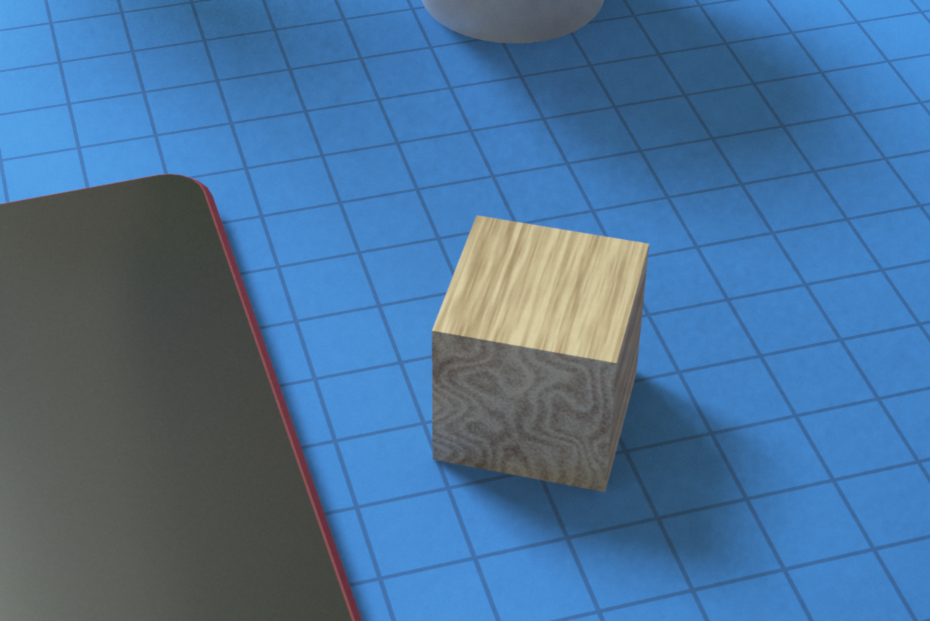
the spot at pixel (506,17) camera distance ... 47 centimetres.
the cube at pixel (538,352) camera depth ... 34 centimetres.
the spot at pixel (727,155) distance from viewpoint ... 44 centimetres.
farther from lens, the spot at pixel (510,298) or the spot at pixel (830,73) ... The spot at pixel (830,73).
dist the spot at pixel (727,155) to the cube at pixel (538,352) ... 12 centimetres.
